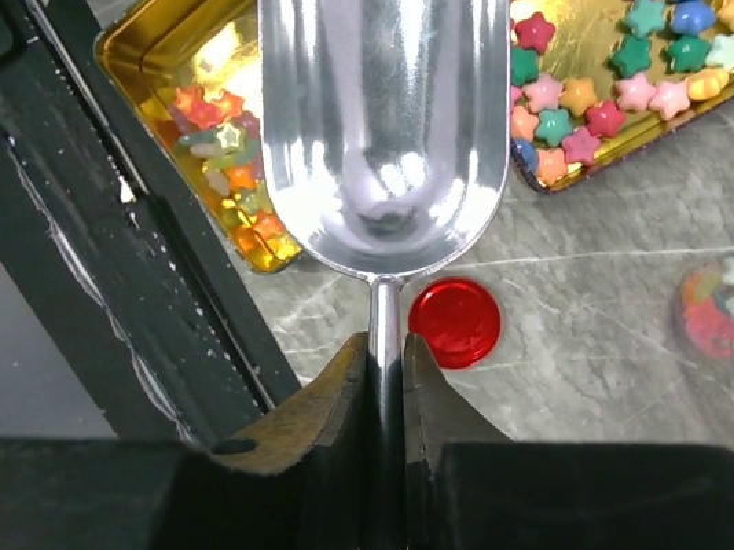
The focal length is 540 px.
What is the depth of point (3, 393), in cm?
42.3
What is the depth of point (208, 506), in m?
0.032
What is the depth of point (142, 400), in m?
0.413
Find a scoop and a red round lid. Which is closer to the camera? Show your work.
Scoop: pixel (385, 59), depth ~ 12.7 cm
Red round lid: pixel (455, 314), depth ~ 37.9 cm
Depths: 12.7 < 37.9
Closer to the camera: scoop
